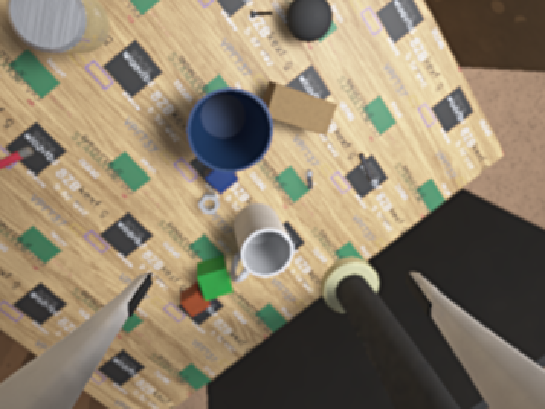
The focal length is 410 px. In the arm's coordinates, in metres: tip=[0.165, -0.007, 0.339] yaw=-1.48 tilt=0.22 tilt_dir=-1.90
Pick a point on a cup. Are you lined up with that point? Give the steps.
Cup: at (229, 130)
Spot straight below the gripper: (218, 123)
Gap right in the picture ≈ 0.015 m
Gap up in the picture ≈ -0.010 m
Picture right, in the arm's axes = (cos(yaw), sin(yaw)) = (cos(-1.48), sin(-1.48)) = (0.091, -0.996)
Picture up, in the arm's axes = (-sin(yaw), cos(yaw)) = (0.996, 0.091)
Move = gap right × picture right + gap up × picture up = 0.015 × (0.091, -0.996) + (-0.010) × (0.996, 0.091) = (-0.009, -0.016) m
Target = tip + move = (0.165, -0.007) + (-0.009, -0.016) = (0.156, -0.023) m
Distance to move = √((-0.009)² + (-0.016)²) = 0.018 m
Lined up (within 0.02 m)? 0.018 < 0.02, so yes
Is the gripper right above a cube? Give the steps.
Cube: at (214, 278)
Spot straight below the gripper: (218, 123)
Gap right in the picture ≈ -0.018 m
Gap up in the picture ≈ -0.209 m
Picture right, in the arm's axes = (cos(yaw), sin(yaw)) = (cos(-1.48), sin(-1.48)) = (0.091, -0.996)
Picture up, in the arm's axes = (-sin(yaw), cos(yaw)) = (0.996, 0.091)
Move = gap right × picture right + gap up × picture up = -0.018 × (0.091, -0.996) + (-0.209) × (0.996, 0.091) = (-0.210, -0.001) m
Target = tip + move = (0.165, -0.007) + (-0.210, -0.001) = (-0.045, -0.008) m
Distance to move = √((-0.210)² + (-0.001)²) = 0.210 m
Lined up (within 0.02 m)? 0.210 ≥ 0.02, so no
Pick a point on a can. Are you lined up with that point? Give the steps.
Can: at (55, 16)
Spot straight below the gripper: (218, 123)
Gap right in the picture ≈ -0.146 m
Gap up in the picture ≈ 0.122 m
Picture right, in the arm's axes = (cos(yaw), sin(yaw)) = (cos(-1.48), sin(-1.48)) = (0.091, -0.996)
Picture up, in the arm's axes = (-sin(yaw), cos(yaw)) = (0.996, 0.091)
Move = gap right × picture right + gap up × picture up = -0.146 × (0.091, -0.996) + 0.122 × (0.996, 0.091) = (0.108, 0.157) m
Target = tip + move = (0.165, -0.007) + (0.108, 0.157) = (0.273, 0.150) m
Distance to move = √(0.108² + 0.157²) = 0.191 m
Lined up (within 0.02 m)? 0.191 ≥ 0.02, so no
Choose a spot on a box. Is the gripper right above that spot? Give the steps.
Box: at (298, 109)
Spot straight below the gripper: (218, 123)
Gap right in the picture ≈ 0.096 m
Gap up in the picture ≈ 0.021 m
Picture right, in the arm's axes = (cos(yaw), sin(yaw)) = (cos(-1.48), sin(-1.48)) = (0.091, -0.996)
Picture up, in the arm's axes = (-sin(yaw), cos(yaw)) = (0.996, 0.091)
Move = gap right × picture right + gap up × picture up = 0.096 × (0.091, -0.996) + 0.021 × (0.996, 0.091) = (0.030, -0.094) m
Target = tip + move = (0.165, -0.007) + (0.030, -0.094) = (0.195, -0.101) m
Distance to move = √(0.030² + (-0.094)²) = 0.099 m
Lined up (within 0.02 m)? 0.099 ≥ 0.02, so no
